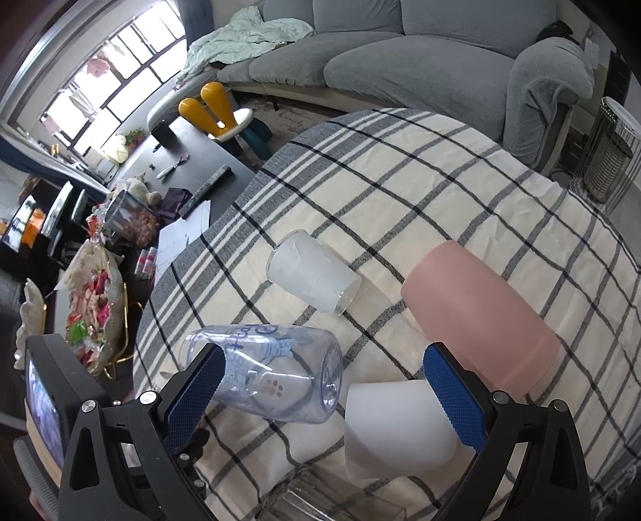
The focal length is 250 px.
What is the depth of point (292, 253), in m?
0.187
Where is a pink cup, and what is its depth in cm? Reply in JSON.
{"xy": [461, 304], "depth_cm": 12.6}
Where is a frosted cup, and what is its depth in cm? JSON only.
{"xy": [301, 266], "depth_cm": 18.5}
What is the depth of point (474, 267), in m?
0.134
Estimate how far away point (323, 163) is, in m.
0.283
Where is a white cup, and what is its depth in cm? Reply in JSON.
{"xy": [399, 431], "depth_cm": 10.8}
